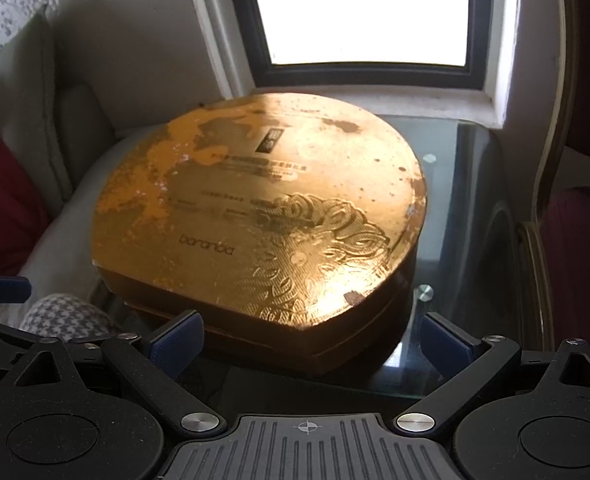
Question: Point (34, 183) — depth? Use inches. Return JSON.
Answer: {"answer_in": 25.0}

Question: Identify whichever of point (571, 33) and point (492, 96) lies farther from the camera. Return JSON.
Answer: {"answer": "point (492, 96)"}

Question: Straight-line distance, point (261, 50) to point (492, 96)? Use inches. Return JSON.
Answer: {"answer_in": 19.7}

Question: Guess how far point (344, 38) is from the lens. Use inches. Return JSON.
Answer: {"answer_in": 26.5}

Question: Not the pixel distance, the real one: how far is point (344, 38) from point (68, 101)? Use inches. Return JSON.
Answer: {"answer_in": 24.7}

